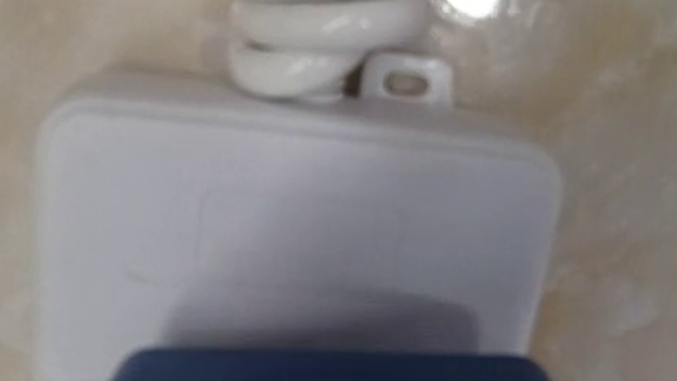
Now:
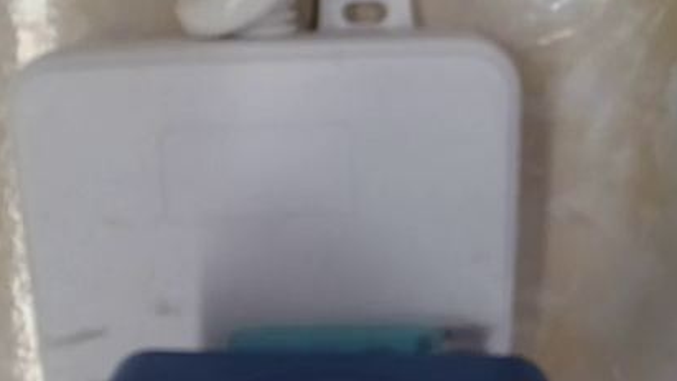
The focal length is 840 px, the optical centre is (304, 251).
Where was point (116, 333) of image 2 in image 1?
out of view
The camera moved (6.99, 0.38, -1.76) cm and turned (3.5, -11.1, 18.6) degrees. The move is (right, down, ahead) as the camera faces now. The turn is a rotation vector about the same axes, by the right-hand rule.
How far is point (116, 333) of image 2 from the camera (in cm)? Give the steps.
In image 1: out of view, so can't triangulate
Depth by eye ~ 13.2 cm
